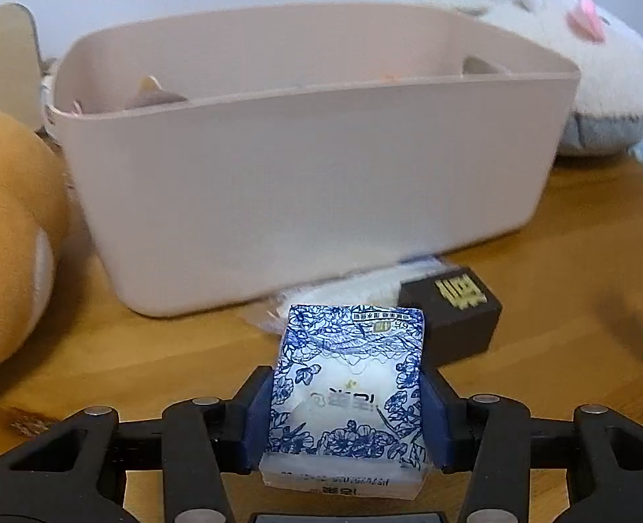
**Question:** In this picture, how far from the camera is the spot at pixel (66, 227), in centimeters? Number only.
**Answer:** 26.0

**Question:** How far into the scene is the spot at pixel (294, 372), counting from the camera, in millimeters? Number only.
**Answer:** 143

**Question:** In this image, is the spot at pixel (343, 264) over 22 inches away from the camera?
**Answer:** Nope.

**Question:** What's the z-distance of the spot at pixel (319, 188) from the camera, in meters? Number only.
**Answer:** 0.218

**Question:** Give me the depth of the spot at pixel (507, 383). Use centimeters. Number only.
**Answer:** 22.2

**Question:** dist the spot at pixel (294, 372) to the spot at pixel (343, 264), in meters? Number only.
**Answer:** 0.119

